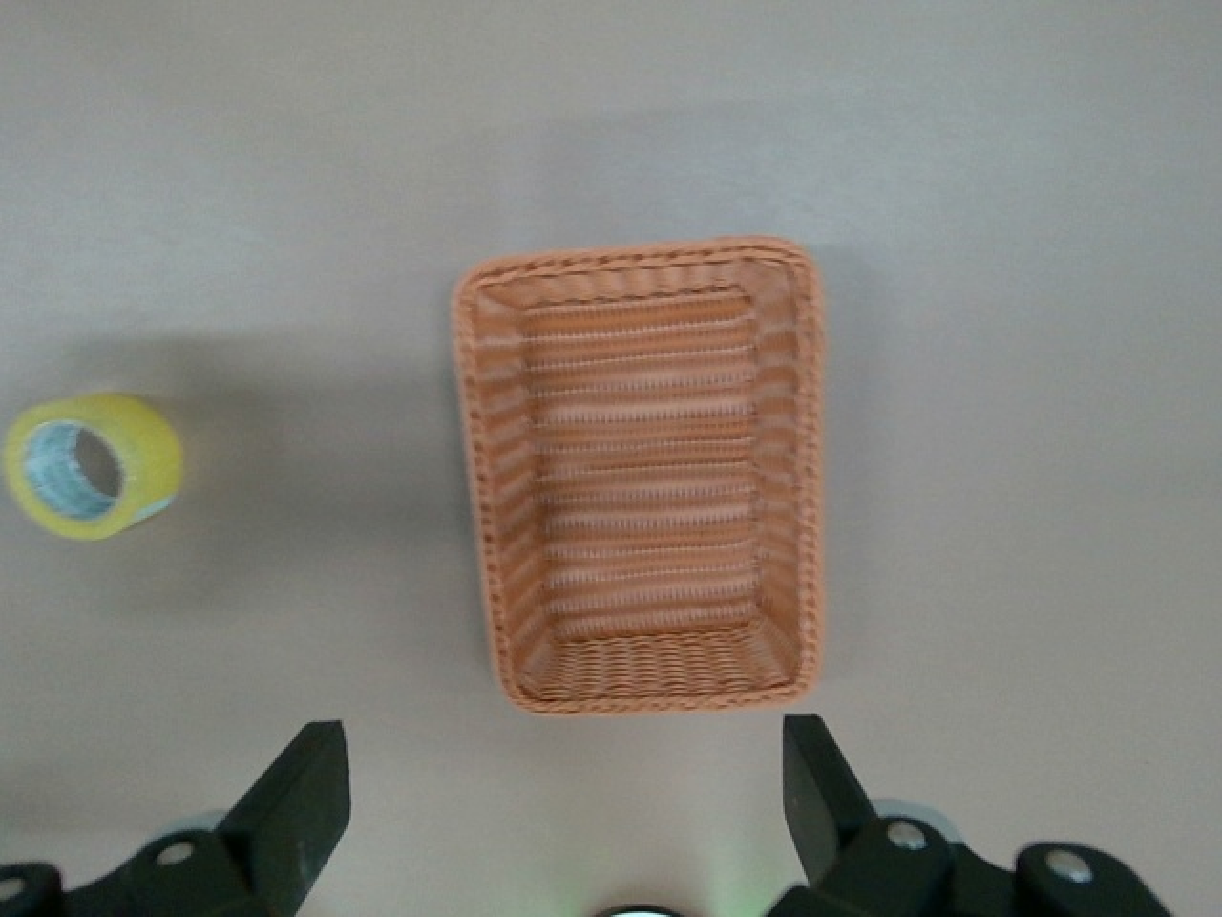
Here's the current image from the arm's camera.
From the lens, the tape is about 60.8 centimetres away.
The span of the basket from edge to edge is 24.3 centimetres.
The basket has a depth from the camera of 57.2 centimetres.
